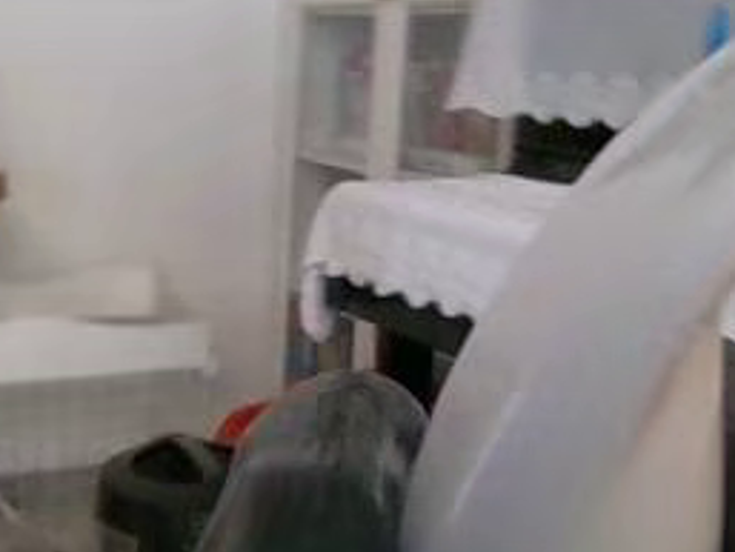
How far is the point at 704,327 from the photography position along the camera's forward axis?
0.07m

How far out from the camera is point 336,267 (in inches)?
52.88

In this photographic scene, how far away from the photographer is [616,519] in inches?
2.42

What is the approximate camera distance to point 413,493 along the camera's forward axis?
0.07 m

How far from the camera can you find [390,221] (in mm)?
1275

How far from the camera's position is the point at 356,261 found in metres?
1.32

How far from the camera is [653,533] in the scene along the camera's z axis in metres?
0.06

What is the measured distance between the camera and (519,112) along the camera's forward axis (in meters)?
1.44
